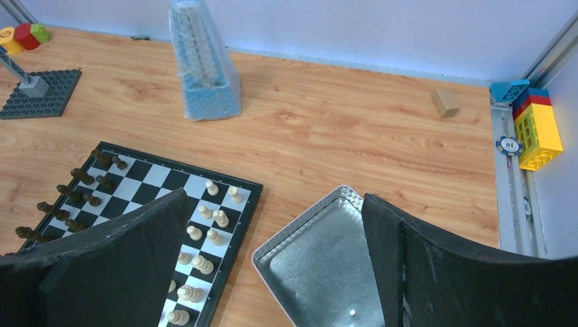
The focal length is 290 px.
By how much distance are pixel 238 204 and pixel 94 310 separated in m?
0.372

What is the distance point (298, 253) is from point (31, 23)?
0.933 m

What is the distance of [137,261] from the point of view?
0.097 metres

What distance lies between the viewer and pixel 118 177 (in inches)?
19.12

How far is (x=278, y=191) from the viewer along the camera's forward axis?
474 millimetres

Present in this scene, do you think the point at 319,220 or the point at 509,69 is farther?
the point at 509,69

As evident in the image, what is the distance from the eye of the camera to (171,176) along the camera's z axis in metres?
0.479

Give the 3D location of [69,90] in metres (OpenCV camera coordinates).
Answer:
(-0.463, -0.152, 0.620)

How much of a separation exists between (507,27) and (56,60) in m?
0.936

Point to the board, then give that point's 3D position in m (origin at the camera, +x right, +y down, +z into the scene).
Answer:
(146, 174), at (-0.231, 0.020, 0.485)

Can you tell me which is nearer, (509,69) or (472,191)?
(472,191)

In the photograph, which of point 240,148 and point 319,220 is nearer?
point 319,220

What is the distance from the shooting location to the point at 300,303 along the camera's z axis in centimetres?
38.7

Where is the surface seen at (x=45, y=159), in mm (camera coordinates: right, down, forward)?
(-450, -5, 541)

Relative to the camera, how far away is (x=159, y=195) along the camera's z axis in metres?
0.463

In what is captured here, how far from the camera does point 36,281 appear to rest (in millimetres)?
58

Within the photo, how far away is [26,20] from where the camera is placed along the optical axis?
773mm

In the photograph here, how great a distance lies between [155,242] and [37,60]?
0.842 m
